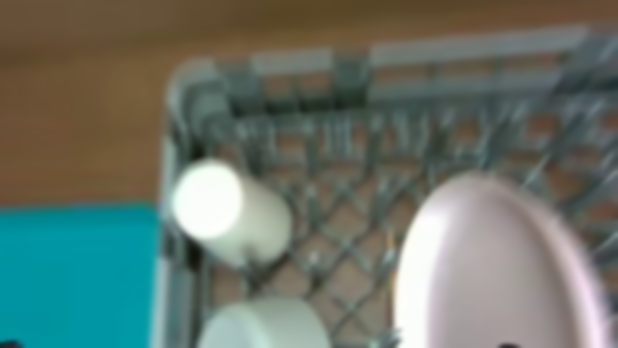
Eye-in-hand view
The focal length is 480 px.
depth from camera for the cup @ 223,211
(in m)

The depth is 0.329 metres.

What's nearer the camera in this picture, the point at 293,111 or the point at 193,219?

I'd say the point at 193,219.

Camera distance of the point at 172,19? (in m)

Its depth is about 0.511 metres.

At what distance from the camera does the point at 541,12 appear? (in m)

I'd say 0.493 metres.

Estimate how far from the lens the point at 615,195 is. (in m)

Approximately 0.421 metres.

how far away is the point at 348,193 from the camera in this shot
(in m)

It's roughly 0.431 metres from the lens.

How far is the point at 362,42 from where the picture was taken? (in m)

Maybe 0.514 metres.

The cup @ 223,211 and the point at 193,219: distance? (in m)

That's roughly 0.024 metres.

